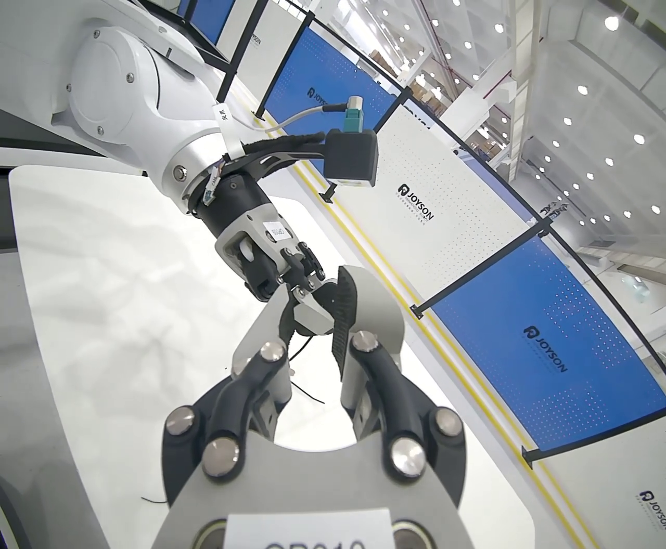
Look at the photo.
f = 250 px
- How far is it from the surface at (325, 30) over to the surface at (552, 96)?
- Roughly 4.07 meters
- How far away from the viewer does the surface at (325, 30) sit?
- Roughly 1.98 meters
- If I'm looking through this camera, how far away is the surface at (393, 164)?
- Roughly 1.90 meters
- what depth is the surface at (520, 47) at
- Roughly 2.99 meters
